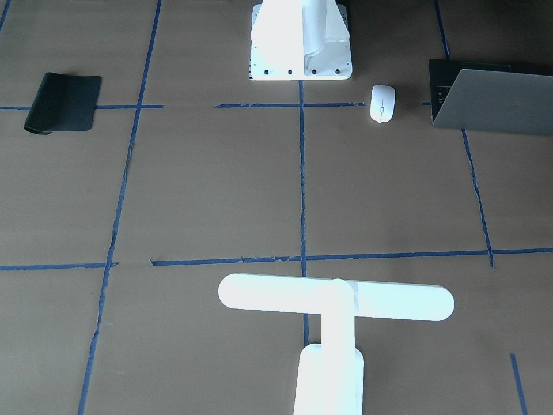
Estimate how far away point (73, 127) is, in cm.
94.7
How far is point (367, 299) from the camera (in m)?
0.465
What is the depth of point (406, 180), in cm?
92.3
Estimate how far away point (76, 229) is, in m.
0.842
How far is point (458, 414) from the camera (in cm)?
72.8
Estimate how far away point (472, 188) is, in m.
0.922
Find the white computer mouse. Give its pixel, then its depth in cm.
(382, 109), 97.3 cm
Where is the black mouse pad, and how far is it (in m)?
(82, 91), 0.983 m
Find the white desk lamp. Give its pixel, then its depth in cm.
(330, 373), 42.5 cm
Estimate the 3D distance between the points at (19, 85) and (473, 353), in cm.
122.1
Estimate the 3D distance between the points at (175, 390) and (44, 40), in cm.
96.4
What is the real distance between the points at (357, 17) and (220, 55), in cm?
39.8
